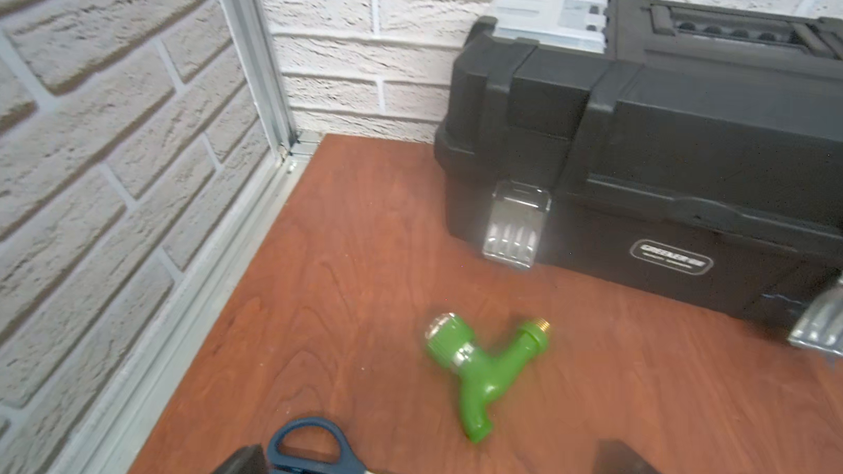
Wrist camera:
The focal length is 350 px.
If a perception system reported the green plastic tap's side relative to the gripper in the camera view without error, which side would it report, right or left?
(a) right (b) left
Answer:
a
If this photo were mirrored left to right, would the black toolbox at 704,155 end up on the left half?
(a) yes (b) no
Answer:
a
